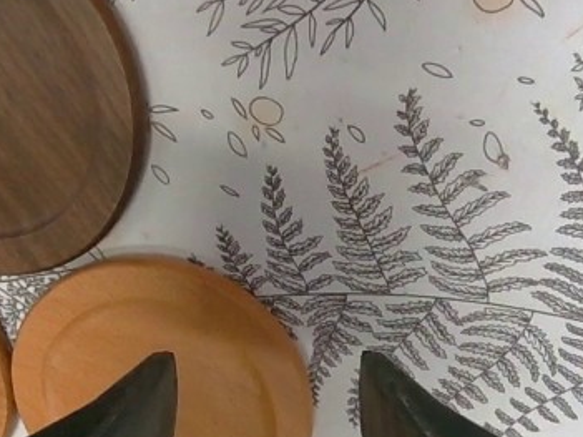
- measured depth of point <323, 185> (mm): 163
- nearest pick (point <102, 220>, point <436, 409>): point <436, 409>
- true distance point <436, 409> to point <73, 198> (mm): 106
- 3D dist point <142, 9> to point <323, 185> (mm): 59
